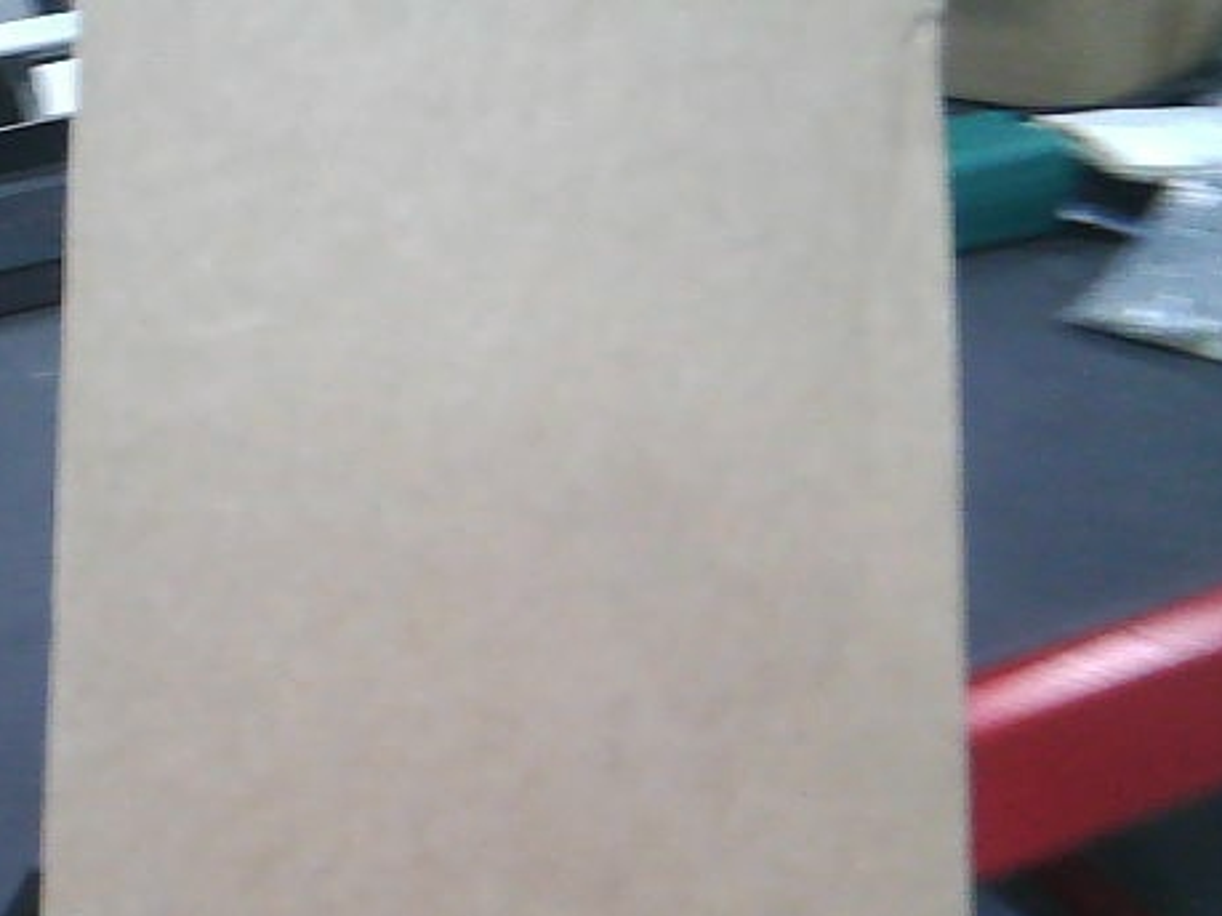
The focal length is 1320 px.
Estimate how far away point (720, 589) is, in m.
0.075
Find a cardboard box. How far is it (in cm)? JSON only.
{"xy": [507, 669], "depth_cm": 7.5}
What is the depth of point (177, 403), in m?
0.077
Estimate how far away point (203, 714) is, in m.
0.075
